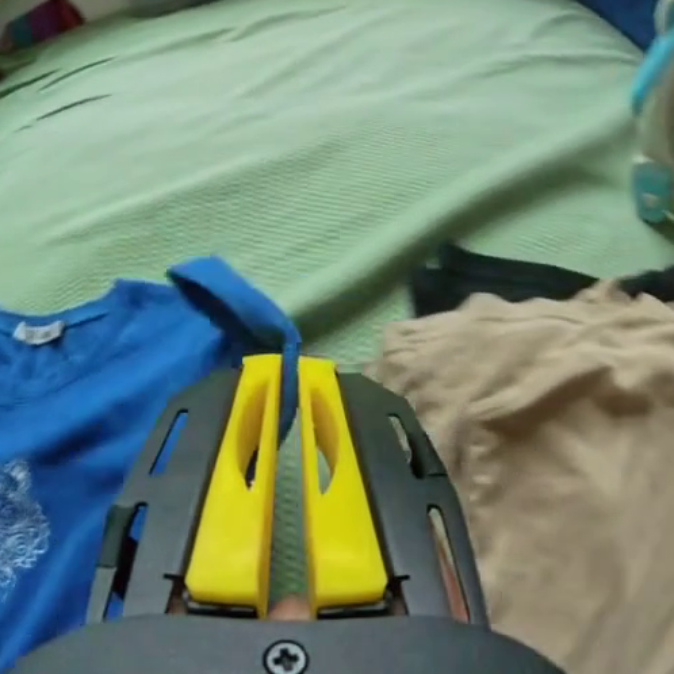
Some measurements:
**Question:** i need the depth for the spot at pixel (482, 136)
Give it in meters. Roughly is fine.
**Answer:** about 0.37 m

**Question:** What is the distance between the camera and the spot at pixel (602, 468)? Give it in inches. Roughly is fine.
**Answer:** about 7 in

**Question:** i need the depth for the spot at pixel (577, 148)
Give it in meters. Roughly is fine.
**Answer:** about 0.33 m

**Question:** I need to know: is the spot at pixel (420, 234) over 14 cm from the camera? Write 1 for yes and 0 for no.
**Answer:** 1

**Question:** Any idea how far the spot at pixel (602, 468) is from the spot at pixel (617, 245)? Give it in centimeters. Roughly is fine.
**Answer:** about 24 cm

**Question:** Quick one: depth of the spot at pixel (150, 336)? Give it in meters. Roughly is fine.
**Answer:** about 0.28 m

